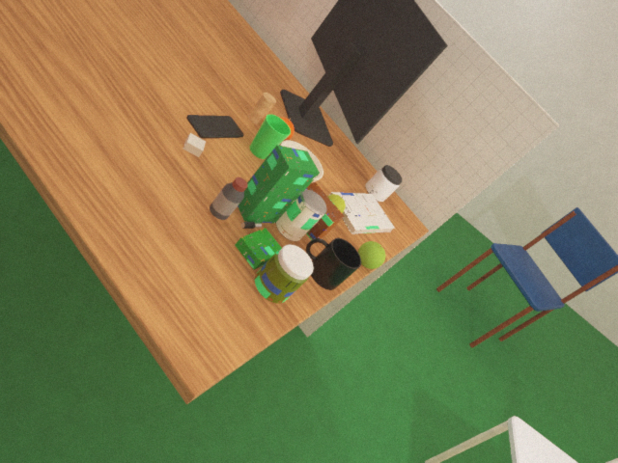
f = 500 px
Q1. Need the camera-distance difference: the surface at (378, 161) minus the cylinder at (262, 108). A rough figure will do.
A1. 0.4 m

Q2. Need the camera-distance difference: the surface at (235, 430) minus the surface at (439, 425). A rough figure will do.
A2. -0.6 m

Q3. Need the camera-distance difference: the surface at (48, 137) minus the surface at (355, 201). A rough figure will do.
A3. -0.5 m

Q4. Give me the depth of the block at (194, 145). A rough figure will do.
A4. 1.1 m

